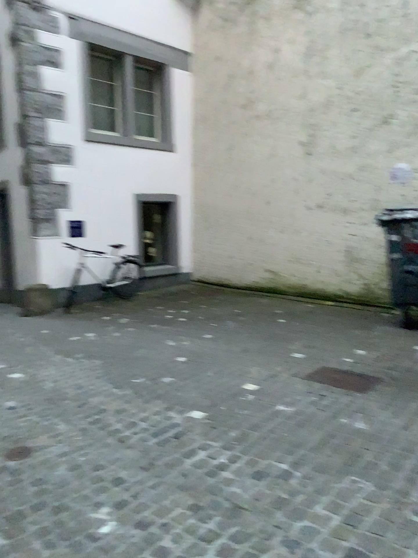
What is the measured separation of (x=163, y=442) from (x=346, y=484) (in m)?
1.10

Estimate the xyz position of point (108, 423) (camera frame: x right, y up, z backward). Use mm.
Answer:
(-679, -1026, -3152)

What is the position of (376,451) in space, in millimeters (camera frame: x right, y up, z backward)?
(957, -1012, -2615)

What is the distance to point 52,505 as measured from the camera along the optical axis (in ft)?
7.32

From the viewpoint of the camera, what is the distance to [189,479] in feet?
8.00

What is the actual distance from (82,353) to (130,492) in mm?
2683

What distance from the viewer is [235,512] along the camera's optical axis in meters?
2.17

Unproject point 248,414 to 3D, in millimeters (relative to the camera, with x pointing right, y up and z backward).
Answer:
(276, -972, -3170)

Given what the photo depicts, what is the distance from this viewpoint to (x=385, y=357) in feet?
13.6

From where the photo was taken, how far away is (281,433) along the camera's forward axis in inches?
113

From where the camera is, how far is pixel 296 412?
3.15 m

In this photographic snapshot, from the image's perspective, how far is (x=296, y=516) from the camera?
6.97 ft

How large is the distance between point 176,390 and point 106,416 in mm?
628

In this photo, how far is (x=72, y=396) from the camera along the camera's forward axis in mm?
3660

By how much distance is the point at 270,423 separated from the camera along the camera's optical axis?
9.91ft

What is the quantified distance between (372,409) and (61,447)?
80.2 inches
